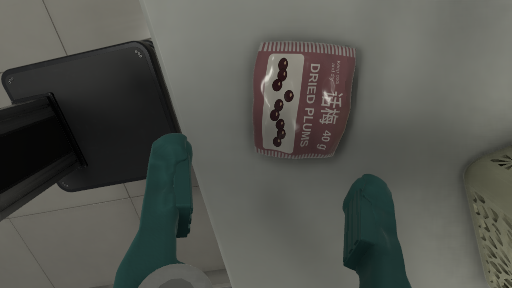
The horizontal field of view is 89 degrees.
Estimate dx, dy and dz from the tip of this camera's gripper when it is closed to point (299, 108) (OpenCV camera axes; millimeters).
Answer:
(20, -35, 38)

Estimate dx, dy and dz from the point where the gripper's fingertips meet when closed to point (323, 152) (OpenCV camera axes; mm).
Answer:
(37, -8, 51)

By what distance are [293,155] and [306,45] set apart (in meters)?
0.068

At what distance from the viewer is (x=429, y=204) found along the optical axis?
0.206 meters

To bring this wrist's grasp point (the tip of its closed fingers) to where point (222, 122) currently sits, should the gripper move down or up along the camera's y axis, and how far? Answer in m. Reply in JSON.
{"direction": "up", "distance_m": 0.028}

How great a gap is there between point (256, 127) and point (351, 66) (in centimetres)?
6.8

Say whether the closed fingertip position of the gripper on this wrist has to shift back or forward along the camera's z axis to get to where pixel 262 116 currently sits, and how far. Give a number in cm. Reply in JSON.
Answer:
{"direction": "forward", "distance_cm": 4.2}

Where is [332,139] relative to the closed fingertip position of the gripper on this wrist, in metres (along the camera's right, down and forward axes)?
(0.042, -0.016, 0.045)

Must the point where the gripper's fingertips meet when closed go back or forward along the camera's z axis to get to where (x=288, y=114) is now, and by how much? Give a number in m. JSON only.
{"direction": "forward", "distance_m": 0.042}

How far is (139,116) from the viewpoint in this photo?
0.761 metres

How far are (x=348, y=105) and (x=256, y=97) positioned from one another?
0.187 ft

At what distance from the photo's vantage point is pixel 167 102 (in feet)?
2.469

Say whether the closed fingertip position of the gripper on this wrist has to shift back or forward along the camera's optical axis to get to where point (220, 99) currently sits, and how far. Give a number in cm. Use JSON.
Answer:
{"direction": "forward", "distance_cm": 5.7}

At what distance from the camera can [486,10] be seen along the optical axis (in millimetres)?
156

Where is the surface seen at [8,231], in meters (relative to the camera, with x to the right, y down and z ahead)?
(-1.176, 0.416, 1.240)

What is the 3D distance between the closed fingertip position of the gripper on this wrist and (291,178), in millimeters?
82

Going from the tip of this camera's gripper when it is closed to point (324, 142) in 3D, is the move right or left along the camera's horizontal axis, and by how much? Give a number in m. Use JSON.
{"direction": "right", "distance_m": 0.037}

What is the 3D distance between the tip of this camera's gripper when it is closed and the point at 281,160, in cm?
7.4

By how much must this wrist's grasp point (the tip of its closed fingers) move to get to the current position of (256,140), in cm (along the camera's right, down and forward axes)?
(-0.7, -1.6, 5.2)

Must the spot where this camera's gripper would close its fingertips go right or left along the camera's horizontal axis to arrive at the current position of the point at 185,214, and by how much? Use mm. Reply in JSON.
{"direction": "left", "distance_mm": 30}
